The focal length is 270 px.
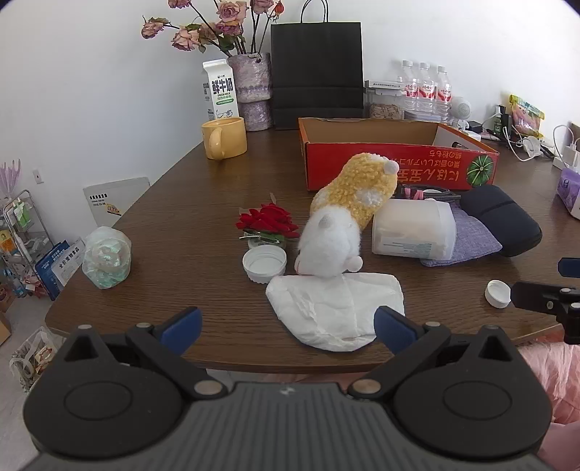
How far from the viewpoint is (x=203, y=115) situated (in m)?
0.829

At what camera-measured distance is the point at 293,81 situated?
2.168ft

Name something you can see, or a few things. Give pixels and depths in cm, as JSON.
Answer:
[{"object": "crumpled white tissue", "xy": [335, 311], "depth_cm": 20.2}]

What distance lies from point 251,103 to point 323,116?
209 millimetres

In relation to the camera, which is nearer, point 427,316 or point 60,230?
point 427,316

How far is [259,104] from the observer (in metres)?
0.710

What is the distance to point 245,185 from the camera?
428 millimetres

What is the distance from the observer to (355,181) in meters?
0.236

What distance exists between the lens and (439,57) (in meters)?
0.631

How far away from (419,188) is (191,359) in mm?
348

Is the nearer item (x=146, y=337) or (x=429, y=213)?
(x=146, y=337)

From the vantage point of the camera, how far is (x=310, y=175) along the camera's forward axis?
1.195 feet

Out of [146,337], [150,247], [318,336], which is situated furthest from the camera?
[150,247]

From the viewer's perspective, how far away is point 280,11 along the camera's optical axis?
46.3 cm

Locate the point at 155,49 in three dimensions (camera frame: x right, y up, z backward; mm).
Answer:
(-462, 671, -677)

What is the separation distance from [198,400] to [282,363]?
136 mm

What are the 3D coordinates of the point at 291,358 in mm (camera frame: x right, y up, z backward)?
(3, -84, -183)

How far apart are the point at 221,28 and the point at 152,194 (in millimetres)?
453
